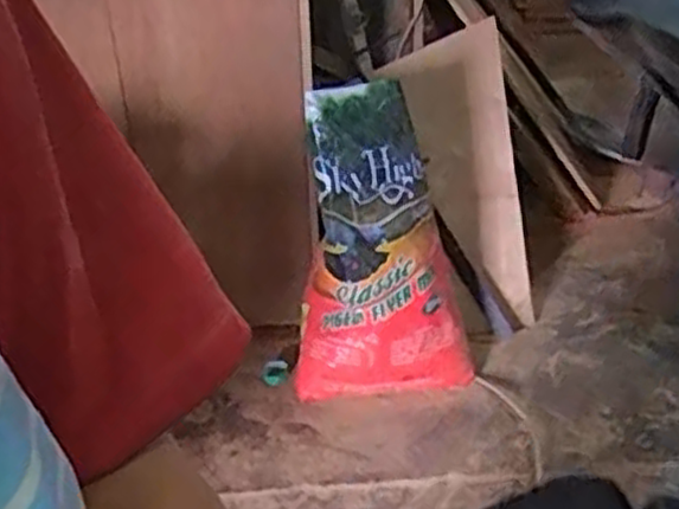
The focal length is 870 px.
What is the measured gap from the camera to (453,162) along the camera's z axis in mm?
2124

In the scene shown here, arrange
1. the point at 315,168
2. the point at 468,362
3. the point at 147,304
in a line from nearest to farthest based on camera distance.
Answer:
the point at 147,304
the point at 315,168
the point at 468,362

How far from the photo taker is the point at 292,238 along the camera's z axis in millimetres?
1802

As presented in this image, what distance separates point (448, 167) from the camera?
2143 millimetres

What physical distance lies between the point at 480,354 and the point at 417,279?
34.3 centimetres

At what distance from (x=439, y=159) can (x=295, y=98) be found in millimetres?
537

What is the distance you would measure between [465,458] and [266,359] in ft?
1.695

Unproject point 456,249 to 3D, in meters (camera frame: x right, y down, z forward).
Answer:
(0.280, -0.013, 2.077)

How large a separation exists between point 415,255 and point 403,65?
57.3cm

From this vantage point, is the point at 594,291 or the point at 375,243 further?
the point at 594,291

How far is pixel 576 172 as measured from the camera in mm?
2557

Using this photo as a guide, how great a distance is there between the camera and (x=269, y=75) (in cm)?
172.4

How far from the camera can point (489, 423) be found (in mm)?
1864

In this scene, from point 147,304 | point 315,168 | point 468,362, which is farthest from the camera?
point 468,362

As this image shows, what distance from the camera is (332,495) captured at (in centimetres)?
173.0

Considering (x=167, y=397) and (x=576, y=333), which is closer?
(x=167, y=397)

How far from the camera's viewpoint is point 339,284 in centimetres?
177.8

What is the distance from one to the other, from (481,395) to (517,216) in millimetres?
478

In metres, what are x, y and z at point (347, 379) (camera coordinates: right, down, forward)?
(0.018, 0.266, 1.858)

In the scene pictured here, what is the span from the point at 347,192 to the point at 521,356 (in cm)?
62.2

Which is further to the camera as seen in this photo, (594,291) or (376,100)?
(594,291)

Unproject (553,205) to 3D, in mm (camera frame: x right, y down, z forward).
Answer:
(594, -136, 2398)

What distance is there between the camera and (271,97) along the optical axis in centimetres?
174.0
